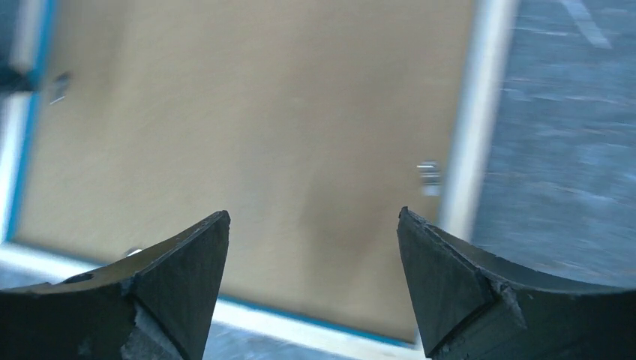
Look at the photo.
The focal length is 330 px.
**Give the depth of the point at (160,322) relative to the camera.**
3.2 in

**I'm trying to tell which is farther from the camera, the point at (548,174) or the point at (46,22).**
the point at (46,22)

**How far is the point at (185,64) from where the picture was taken?**
9.4 in

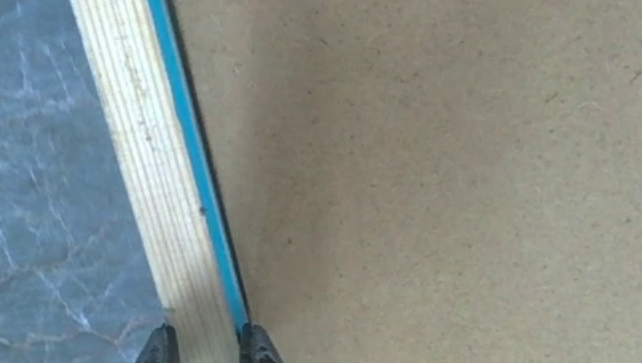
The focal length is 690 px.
**Give the depth of the point at (550,163) relative to the camera.**
5.8 in

**How far is the point at (467,61) from where the picture was taken?**
5.6 in

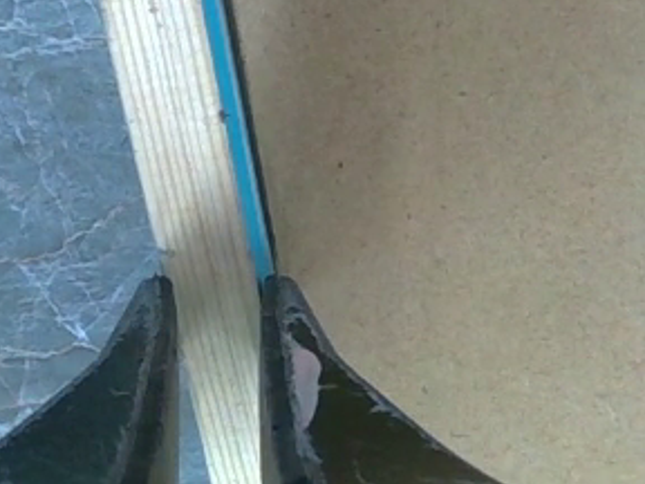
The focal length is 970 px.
**Give the depth of the point at (346,133) relative to the camera.**
6.1 in

**How far is the point at (460,431) from where the picture was taken?**
6.9 in

